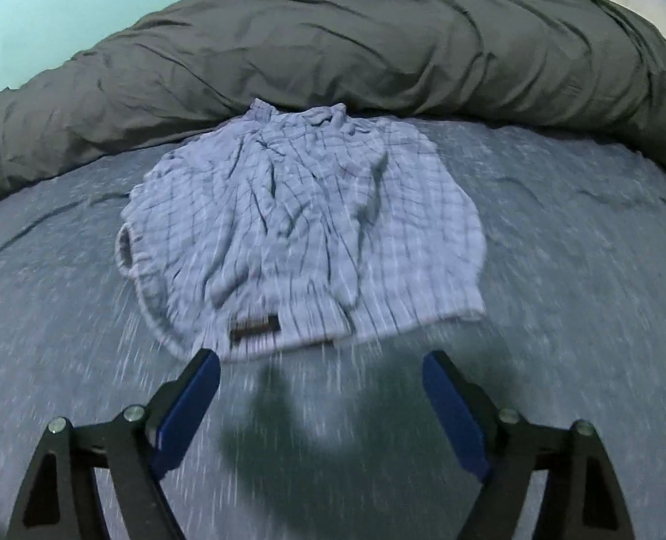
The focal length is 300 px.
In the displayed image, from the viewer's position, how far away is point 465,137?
26.6 centimetres

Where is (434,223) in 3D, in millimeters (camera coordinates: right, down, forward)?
(73, -34, 204)

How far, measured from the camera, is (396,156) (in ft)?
0.81

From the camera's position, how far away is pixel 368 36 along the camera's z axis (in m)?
0.22

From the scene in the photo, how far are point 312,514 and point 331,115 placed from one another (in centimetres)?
30.7

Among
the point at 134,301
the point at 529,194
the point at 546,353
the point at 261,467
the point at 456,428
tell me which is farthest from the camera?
the point at 529,194

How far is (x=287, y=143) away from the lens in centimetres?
24.0

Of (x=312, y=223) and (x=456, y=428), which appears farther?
(x=312, y=223)

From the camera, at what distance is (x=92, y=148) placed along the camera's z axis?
0.25 metres

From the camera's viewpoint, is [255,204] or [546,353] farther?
[255,204]

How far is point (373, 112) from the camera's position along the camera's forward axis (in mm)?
281

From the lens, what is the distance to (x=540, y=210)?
0.21 metres

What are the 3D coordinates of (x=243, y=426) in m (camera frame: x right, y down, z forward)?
(-0.044, 0.078, 0.131)

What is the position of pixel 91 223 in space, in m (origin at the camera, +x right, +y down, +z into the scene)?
(-0.238, -0.048, 0.224)

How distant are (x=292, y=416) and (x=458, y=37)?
349 mm

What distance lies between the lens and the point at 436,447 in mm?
121

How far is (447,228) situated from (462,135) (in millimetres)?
139

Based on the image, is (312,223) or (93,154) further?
(93,154)

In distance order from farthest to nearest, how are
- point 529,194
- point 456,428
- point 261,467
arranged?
point 529,194
point 261,467
point 456,428

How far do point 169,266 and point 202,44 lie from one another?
0.24 metres

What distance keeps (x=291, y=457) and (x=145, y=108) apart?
0.34 meters

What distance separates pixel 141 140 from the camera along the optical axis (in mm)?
264

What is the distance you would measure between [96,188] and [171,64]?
16.1cm
